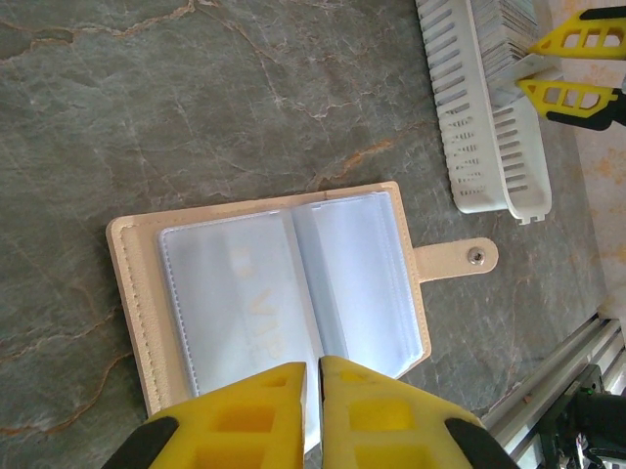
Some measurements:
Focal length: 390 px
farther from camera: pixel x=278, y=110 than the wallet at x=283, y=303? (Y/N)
Y.
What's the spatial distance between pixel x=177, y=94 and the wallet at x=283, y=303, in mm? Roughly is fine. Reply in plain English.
Straight-line distance, pixel x=177, y=94 to the wallet at x=283, y=303: 90 mm.
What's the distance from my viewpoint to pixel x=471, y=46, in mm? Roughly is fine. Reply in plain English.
Pixel x=471, y=46 has a depth from the camera of 253 mm.
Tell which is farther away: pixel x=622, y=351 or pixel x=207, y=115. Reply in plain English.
Of pixel x=622, y=351 and pixel x=207, y=115, the one with the larger depth is pixel x=622, y=351.
